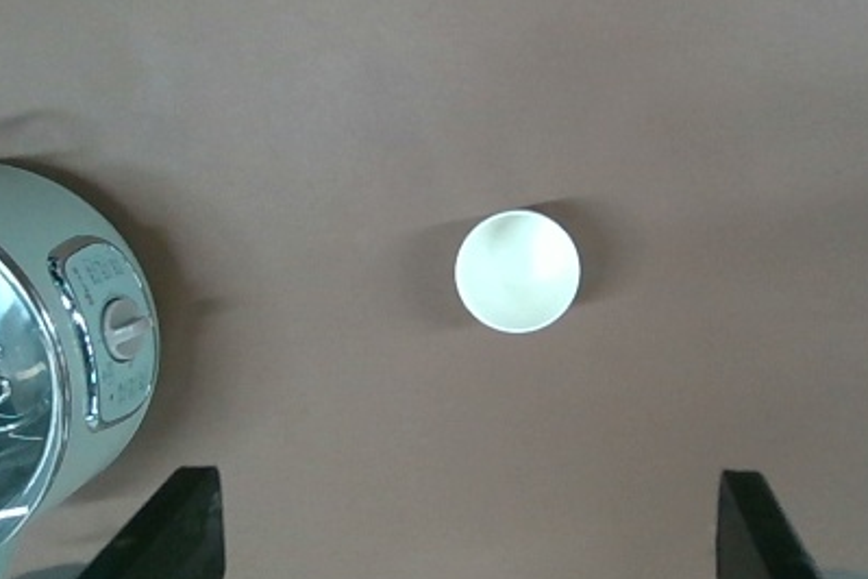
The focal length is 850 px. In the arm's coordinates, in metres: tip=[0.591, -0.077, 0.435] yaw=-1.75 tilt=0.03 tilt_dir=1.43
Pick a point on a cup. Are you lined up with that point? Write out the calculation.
Cup: pixel (518, 262)
Where the gripper would land: (525, 237)
Error right in the picture ~ -0.005 m
Error up in the picture ~ -0.018 m
Picture right, in the arm's axes = (cos(yaw), sin(yaw)) = (cos(-1.75), sin(-1.75)) = (-0.178, -0.984)
Picture up, in the arm's axes = (-sin(yaw), cos(yaw)) = (0.984, -0.178)
Move = error right * picture right + error up * picture up = -0.005 * (-0.178, -0.984) + (-0.018) * (0.984, -0.178) = (-0.017, 0.008) m
New position = tip + move = (0.591, -0.077) + (-0.017, 0.008) = (0.574, -0.069) m
Distance to move = sqrt((-0.017)**2 + 0.008**2) = 0.019 m
Lined up (within 0.02 m)? 0.019 < 0.02, so yes
